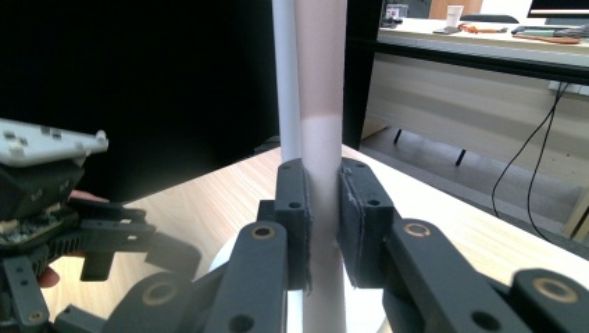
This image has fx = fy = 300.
**How far off is the pole at (284,77) from whoever took this picture (cm)?**
23cm

**Ranking the handle at (320,83) and the spot at pixel (185,224) by distance from the camera, which comes out farther?**
the spot at pixel (185,224)

**Distance to the spot at pixel (421,171) exceeds distance to the spot at pixel (24,294) by how much (cm)?**
154cm

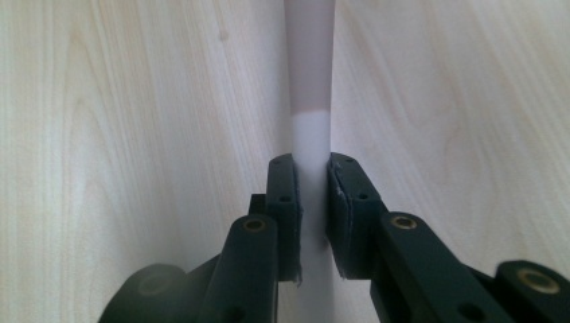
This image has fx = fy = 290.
**How far off is the handle at (311,147) from whoever took this picture (cm)?**
10cm

**Ranking the spot at pixel (73,131) and the spot at pixel (292,206) by distance from the camera, which comes out farther?**
the spot at pixel (73,131)

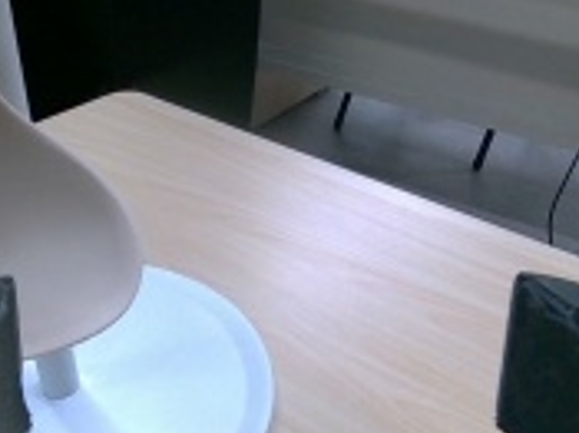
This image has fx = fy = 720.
**How far off is the spot at pixel (319,54) from whoever took this picture (cm)?**
169cm

**Ranking the spot at pixel (517,34) and the spot at pixel (514,199) by distance from the camera, which comes out farther?**
the spot at pixel (514,199)

